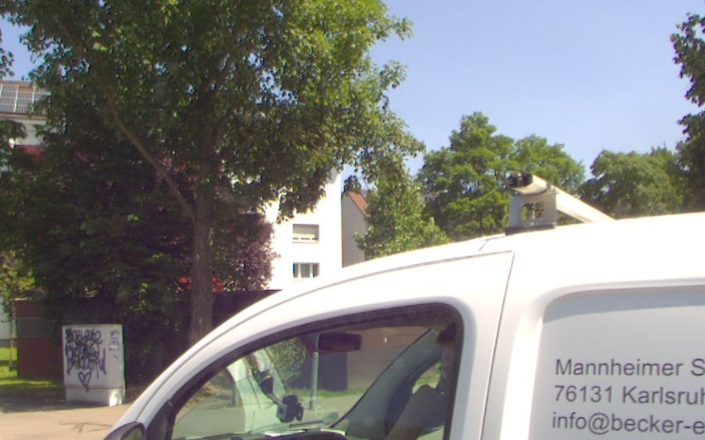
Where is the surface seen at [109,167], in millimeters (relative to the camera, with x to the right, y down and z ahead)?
(-4646, -962, 15692)

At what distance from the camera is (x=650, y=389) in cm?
155

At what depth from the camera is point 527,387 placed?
167 centimetres

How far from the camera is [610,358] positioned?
1.62m

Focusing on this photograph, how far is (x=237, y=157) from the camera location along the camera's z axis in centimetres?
1619

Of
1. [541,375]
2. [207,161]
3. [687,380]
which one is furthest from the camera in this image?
[207,161]

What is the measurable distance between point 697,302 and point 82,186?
15.3 metres

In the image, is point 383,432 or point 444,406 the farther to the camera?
point 383,432

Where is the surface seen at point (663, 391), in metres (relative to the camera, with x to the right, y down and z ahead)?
(0.59, 0.31, 1.54)

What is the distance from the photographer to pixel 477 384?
1781 millimetres

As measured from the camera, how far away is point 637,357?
5.33 feet

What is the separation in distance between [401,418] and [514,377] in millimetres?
2011

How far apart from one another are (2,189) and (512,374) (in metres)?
16.9

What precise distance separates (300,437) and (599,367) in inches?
76.2

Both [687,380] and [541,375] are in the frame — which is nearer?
[687,380]

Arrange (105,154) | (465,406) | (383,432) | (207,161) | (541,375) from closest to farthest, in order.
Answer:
(541,375), (465,406), (383,432), (207,161), (105,154)

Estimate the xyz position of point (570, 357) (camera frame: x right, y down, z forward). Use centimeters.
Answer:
(45, 27, 168)

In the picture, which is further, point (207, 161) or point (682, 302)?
point (207, 161)

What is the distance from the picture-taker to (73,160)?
17182 millimetres

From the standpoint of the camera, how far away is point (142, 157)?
1665cm

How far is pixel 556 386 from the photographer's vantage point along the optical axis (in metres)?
1.66

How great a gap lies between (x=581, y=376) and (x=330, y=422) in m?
2.11

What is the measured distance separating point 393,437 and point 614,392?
2006mm
